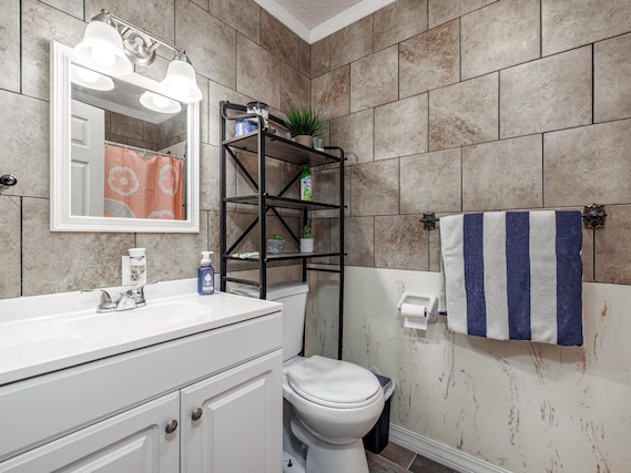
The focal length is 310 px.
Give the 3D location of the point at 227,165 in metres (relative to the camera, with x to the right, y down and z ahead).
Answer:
(-0.45, -0.37, 1.62)

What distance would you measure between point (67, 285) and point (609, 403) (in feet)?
6.75

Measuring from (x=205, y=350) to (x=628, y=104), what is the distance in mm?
1731

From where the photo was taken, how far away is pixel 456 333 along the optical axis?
1.50 m

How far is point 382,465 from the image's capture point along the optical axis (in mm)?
1515

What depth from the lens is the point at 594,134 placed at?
1.17 metres

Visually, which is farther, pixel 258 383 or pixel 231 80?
pixel 231 80

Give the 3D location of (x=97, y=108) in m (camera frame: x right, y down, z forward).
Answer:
(-0.82, -0.48, 1.20)

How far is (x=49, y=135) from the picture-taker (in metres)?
1.09

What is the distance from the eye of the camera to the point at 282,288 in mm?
1586

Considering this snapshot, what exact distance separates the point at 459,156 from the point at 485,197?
0.24 metres

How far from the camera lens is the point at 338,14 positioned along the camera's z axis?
1923mm

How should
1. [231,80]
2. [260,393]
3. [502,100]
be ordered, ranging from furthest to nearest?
[231,80] > [502,100] > [260,393]

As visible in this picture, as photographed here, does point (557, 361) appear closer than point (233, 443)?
No

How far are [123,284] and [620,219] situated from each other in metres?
1.92

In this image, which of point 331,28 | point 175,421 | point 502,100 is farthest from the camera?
point 331,28

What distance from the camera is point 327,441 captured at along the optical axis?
1.30 metres

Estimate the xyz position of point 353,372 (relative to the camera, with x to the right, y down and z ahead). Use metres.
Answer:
(0.18, 0.64, 1.45)

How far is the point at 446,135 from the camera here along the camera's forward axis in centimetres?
153

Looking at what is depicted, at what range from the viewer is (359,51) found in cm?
185

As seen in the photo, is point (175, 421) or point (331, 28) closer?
point (175, 421)

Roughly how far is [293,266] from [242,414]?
3.27 feet

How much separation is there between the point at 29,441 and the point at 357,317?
1.46 m
